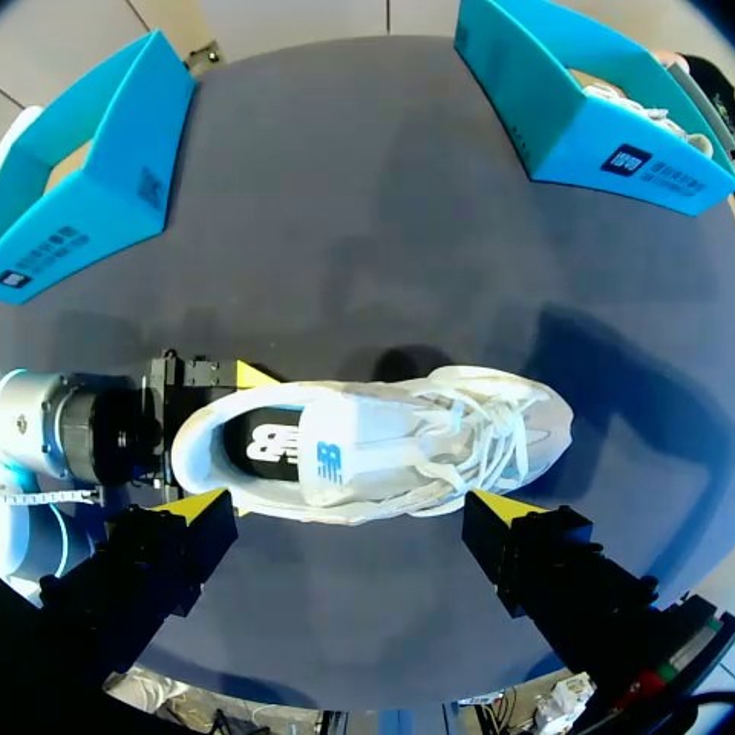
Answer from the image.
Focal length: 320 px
**Should a centred tool travel towards or away from the right side of the frame to grab the blue box at pixel column 579, row 149?
A. away from B. towards**
B. towards

**If you push the blue box at pixel column 579, row 149 toward the centre of the photo, on which side of it are you, left or right?
A. left B. right**
B. right

